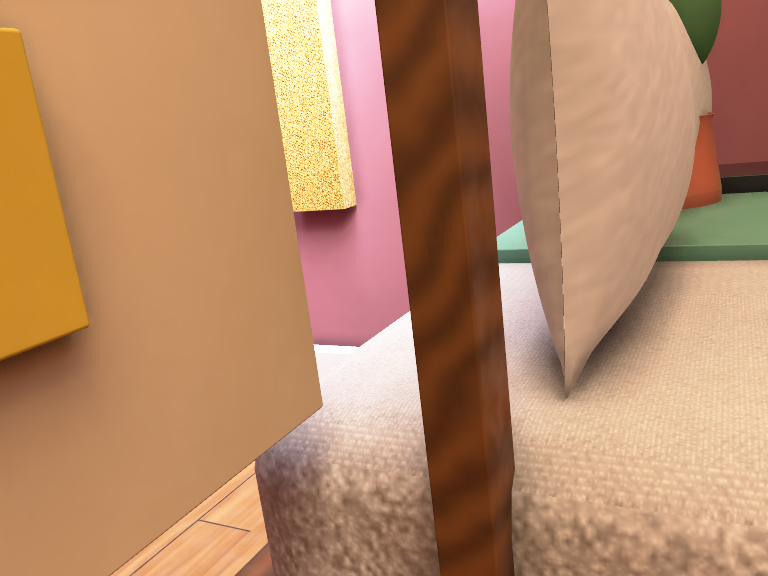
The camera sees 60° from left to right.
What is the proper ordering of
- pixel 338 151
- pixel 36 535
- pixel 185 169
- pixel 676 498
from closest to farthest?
pixel 36 535 < pixel 185 169 < pixel 676 498 < pixel 338 151

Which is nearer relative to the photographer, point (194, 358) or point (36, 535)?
point (36, 535)

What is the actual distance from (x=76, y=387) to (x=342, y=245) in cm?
168.7

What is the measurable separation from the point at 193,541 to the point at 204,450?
1.10m

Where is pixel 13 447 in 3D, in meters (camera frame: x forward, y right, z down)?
(0.268, -0.149, 0.064)

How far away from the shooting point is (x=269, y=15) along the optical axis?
1796 millimetres

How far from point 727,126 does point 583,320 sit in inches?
47.22

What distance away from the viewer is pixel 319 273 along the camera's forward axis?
2036 millimetres

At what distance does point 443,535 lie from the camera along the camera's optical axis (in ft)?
1.37

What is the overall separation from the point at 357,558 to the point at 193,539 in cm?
98.0

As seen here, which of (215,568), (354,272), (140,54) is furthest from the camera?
(354,272)

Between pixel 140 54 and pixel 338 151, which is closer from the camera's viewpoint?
pixel 140 54

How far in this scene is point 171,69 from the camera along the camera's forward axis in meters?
0.34

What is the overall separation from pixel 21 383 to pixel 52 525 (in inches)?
2.51

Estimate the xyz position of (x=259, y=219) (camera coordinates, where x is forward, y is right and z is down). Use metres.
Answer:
(0.406, -0.076, -0.042)

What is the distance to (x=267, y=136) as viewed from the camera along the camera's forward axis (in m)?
0.41

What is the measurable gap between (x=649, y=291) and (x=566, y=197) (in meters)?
0.31

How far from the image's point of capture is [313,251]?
2024mm

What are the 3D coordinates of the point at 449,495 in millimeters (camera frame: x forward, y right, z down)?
(407, 40, 127)

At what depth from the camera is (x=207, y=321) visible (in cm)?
36.6

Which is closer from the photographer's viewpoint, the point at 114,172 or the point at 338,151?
the point at 114,172

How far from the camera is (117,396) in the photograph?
313 millimetres

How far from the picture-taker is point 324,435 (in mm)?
509
